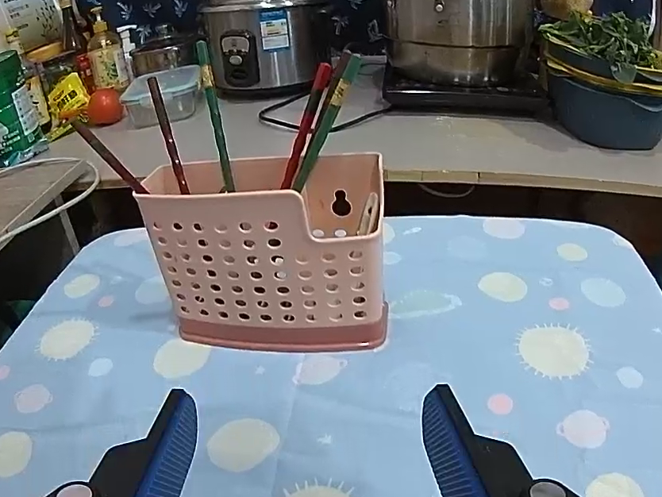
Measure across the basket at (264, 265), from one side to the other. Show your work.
Real size: about 15.8 cm
Edge pixels: (258, 158), (264, 349)
Size in pixels = sqrt((264 - 258)^2 + (349 - 158)^2) = 191 px
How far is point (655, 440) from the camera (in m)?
0.278
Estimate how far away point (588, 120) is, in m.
0.612
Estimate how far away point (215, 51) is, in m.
0.838
